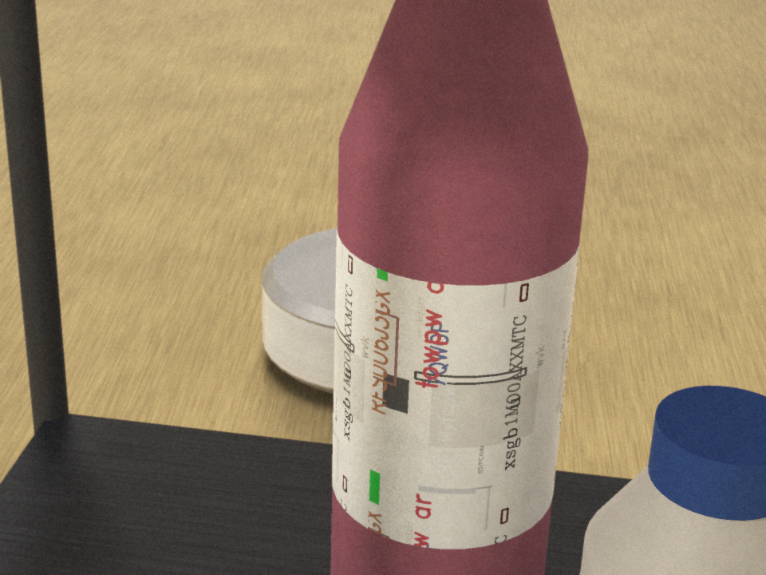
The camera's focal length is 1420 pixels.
- please estimate depth for the spot at pixel <341, 158>
Report lengths in centimetres. Digits only.
= 33.5
- Which sits in front relative to the camera, the spot at pixel <687, 473> or the spot at pixel <400, 452>?
= spot at pixel <687, 473>
- Please tell me the depth of the spot at pixel <392, 10> as seen from the camera. Report lengths in centimetres. Digits only.
= 32.4
